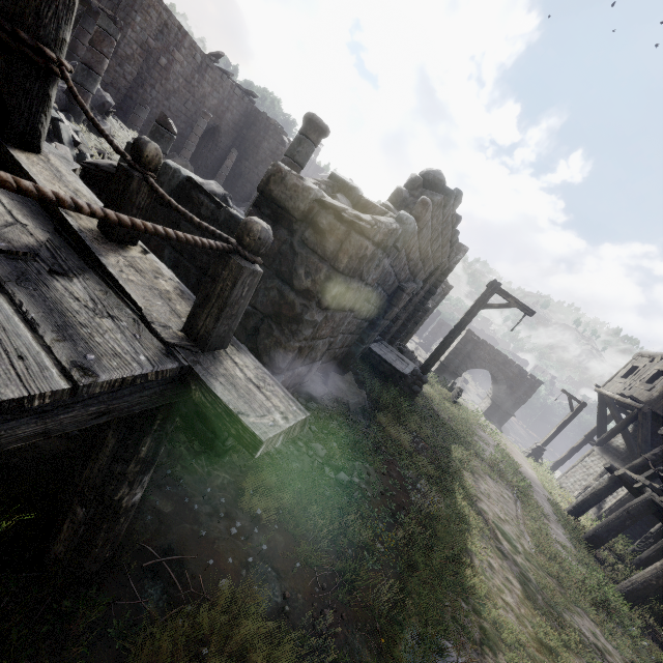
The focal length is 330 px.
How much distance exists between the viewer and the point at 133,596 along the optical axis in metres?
2.37

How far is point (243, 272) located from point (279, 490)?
3.26 meters

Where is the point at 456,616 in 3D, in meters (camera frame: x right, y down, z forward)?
(1.47, 3.36, 3.91)

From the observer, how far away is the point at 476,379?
7444cm

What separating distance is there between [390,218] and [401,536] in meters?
4.27

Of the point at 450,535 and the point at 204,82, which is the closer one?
the point at 450,535

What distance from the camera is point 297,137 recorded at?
6883 millimetres

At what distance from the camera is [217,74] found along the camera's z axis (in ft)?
72.0

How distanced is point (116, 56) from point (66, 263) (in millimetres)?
22375

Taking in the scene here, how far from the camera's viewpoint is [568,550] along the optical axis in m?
8.35

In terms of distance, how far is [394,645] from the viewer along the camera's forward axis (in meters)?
3.18

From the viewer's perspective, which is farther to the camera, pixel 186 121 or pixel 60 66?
pixel 186 121

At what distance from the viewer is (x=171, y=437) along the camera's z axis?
3.67m

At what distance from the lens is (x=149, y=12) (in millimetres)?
16750

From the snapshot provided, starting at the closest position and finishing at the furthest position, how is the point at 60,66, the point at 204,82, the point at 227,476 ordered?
the point at 60,66
the point at 227,476
the point at 204,82

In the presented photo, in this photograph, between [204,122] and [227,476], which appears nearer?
[227,476]

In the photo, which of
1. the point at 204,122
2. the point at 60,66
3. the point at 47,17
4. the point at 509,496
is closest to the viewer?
the point at 47,17

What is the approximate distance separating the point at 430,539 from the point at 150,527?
4254 mm

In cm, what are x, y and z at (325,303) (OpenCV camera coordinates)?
(-6, -30, 352)

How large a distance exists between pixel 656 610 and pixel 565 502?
232 inches

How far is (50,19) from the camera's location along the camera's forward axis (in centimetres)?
229

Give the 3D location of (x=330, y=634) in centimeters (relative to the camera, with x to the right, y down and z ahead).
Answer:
(0, 273, 299)

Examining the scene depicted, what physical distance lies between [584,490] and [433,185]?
19.6 meters
